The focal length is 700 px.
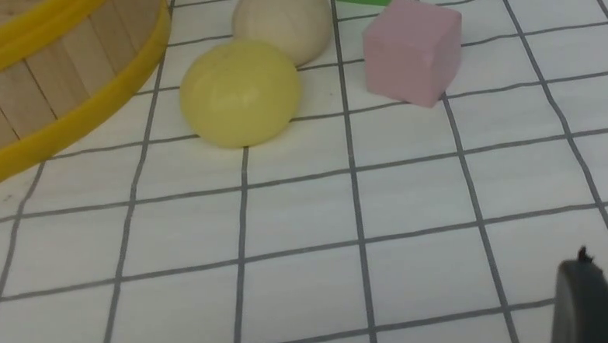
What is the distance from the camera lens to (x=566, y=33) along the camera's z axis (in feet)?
1.119

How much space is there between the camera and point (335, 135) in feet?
1.067

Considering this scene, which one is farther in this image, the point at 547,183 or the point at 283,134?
the point at 283,134

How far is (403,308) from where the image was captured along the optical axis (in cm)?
25.4

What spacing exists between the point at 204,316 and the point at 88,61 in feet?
0.475

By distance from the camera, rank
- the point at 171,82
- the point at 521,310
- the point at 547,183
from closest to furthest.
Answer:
the point at 521,310
the point at 547,183
the point at 171,82

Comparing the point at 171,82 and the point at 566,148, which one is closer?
the point at 566,148

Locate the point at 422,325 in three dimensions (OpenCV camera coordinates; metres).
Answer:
(0.042, 0.054, 0.248)

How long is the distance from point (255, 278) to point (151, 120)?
11.9 cm

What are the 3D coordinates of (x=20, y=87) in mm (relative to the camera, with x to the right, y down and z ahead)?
(-124, -37, 327)

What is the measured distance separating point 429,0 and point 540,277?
0.192 m

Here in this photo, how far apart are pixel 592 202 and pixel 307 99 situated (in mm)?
146

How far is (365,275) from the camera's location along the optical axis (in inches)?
10.53

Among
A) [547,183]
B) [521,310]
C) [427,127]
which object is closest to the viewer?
[521,310]

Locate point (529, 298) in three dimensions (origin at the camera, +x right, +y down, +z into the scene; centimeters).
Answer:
(8.0, 4.5, 24.5)

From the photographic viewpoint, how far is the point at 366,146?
31.6 cm

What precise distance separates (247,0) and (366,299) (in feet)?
0.564

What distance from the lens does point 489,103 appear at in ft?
1.045

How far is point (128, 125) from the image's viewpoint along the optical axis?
35.8 cm

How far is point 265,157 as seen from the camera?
0.324 m

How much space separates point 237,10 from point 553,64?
161 millimetres

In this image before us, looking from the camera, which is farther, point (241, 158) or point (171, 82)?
point (171, 82)

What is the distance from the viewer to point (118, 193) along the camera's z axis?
1.069ft
